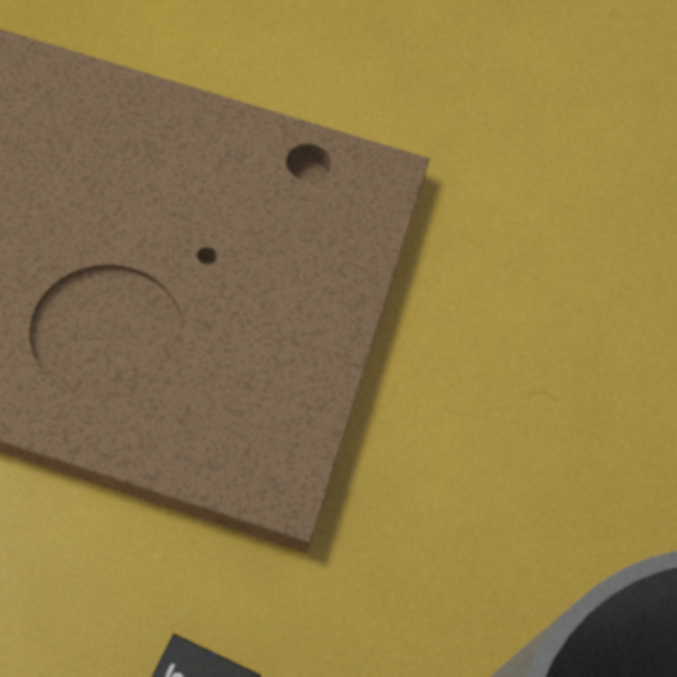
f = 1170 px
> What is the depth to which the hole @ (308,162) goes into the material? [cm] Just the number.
0.9
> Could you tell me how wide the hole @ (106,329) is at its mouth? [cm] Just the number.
4.7
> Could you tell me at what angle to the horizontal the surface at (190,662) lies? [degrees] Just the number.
0
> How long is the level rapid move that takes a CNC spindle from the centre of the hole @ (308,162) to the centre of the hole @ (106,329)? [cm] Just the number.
9.3
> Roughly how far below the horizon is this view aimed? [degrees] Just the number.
61
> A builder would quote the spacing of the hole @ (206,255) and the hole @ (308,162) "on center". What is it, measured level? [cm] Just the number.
5.1
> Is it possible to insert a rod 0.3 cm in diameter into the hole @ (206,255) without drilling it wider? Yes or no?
yes
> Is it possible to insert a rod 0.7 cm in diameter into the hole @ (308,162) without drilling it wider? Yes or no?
yes
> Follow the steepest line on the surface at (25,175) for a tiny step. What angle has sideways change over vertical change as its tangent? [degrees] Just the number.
90
